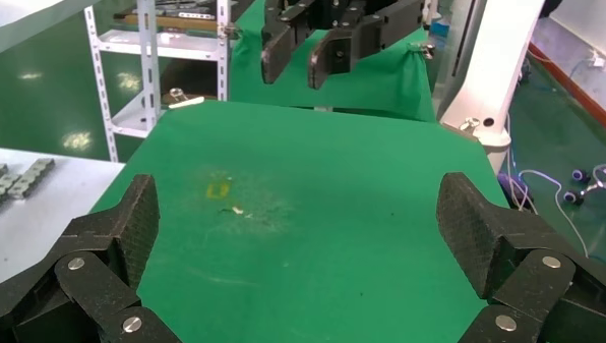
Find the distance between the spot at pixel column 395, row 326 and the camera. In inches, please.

18.9 inches.

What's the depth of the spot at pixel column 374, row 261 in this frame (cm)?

55.6 centimeters.

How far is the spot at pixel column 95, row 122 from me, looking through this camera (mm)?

2267 millimeters.

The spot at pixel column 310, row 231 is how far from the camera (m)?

0.585 meters.

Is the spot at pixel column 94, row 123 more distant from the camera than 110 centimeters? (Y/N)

Y.

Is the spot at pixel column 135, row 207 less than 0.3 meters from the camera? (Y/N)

Y.

